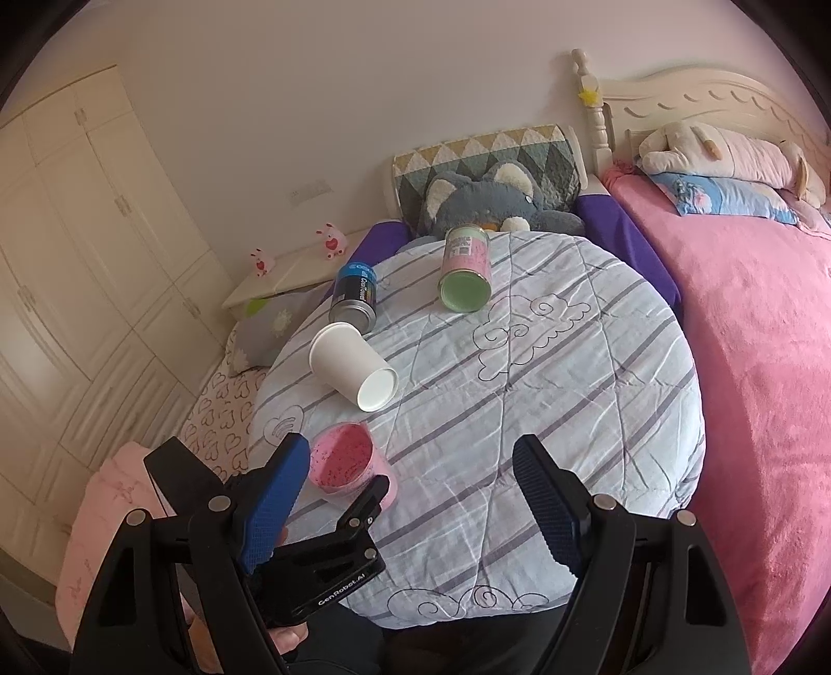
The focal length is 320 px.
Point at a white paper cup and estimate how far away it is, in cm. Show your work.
Position in the image: (342, 357)
Opposite edges: (317, 333), (387, 403)
Apparent span = sqrt((387 - 317)^2 + (403 - 333)^2) = 99 px
Real span: about 10.9 cm
Depth = focal length * real span / apparent span = 320 * 10.9 / 99 = 35.2 cm
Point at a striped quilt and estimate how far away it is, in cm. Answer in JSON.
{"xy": [575, 354], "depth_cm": 29.1}
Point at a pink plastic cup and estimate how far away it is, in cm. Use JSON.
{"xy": [347, 458], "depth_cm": 23.8}
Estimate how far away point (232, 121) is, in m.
1.095
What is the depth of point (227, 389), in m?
1.279
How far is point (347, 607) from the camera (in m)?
0.214
